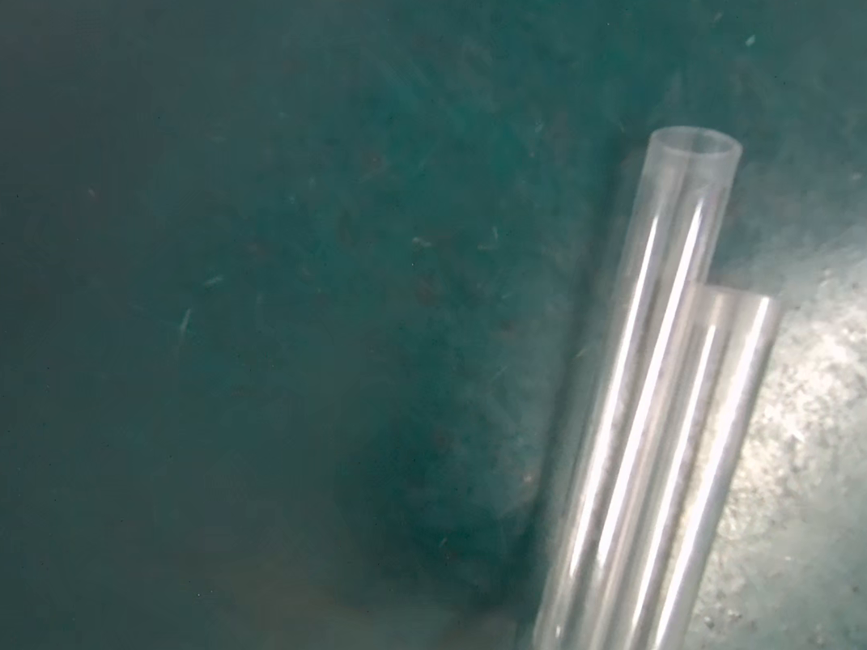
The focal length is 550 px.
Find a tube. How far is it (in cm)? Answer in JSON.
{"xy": [692, 159], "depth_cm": 10.0}
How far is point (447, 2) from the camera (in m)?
0.10
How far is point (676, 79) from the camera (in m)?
0.10
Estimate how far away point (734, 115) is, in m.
0.10
